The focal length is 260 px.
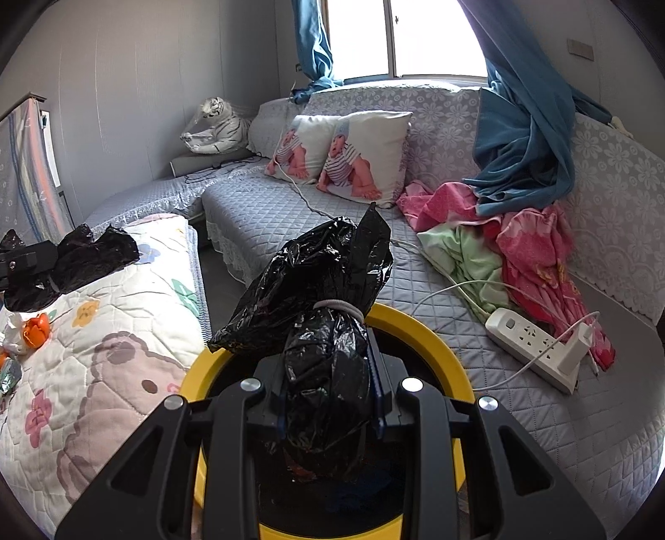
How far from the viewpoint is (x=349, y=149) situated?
0.90 metres

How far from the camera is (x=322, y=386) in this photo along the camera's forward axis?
3.19 inches

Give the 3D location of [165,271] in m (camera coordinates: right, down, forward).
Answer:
(-0.273, 0.002, 0.358)

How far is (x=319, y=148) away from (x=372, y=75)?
0.89m

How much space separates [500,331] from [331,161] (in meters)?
0.88

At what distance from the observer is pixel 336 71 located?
1470mm

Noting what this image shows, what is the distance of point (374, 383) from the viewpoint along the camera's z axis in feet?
0.27

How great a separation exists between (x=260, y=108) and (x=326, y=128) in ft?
4.28

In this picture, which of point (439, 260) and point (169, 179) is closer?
point (439, 260)

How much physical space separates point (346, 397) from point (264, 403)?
0.03 meters

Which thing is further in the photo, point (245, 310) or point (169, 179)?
point (169, 179)

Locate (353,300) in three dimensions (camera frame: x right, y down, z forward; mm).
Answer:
(10, 15, 129)

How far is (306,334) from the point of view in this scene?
0.10 m

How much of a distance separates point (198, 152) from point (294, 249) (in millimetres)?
2133

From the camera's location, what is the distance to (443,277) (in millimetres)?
498

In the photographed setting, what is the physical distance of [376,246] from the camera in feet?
0.47

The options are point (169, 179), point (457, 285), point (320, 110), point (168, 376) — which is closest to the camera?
point (168, 376)

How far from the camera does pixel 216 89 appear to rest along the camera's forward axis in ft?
5.74

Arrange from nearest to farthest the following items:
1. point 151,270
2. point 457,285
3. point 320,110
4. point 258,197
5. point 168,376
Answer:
1. point 168,376
2. point 151,270
3. point 457,285
4. point 258,197
5. point 320,110

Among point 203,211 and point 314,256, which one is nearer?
point 314,256

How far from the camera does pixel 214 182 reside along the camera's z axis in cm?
132.5

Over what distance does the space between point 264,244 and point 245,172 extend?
0.94m

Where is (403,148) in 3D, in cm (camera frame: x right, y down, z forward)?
(25.4, -43.2, 82.2)
